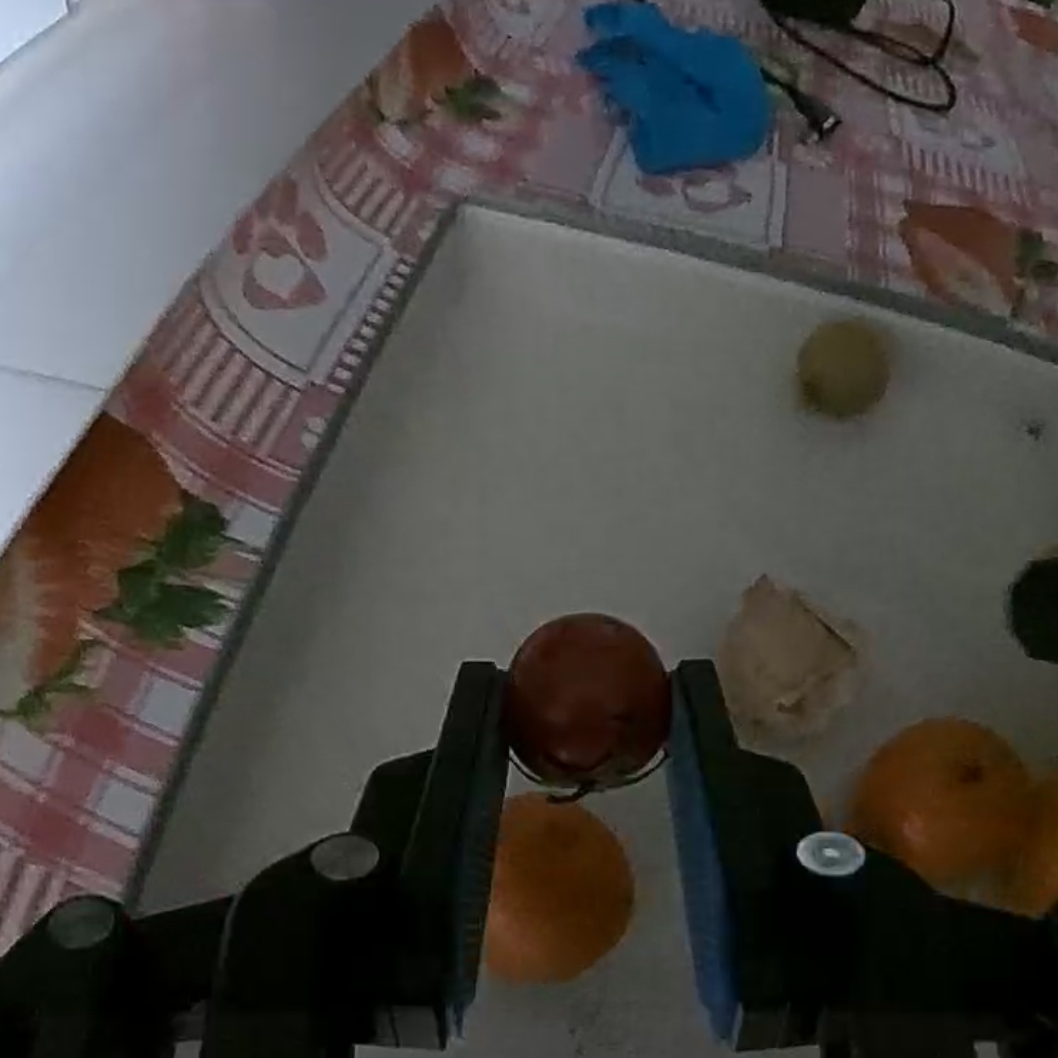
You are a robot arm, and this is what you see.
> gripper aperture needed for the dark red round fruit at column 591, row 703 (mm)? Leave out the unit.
21
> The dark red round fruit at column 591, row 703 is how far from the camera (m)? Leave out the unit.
0.108
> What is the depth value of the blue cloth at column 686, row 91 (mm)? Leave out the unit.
359
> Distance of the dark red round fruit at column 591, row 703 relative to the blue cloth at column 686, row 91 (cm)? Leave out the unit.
32.2
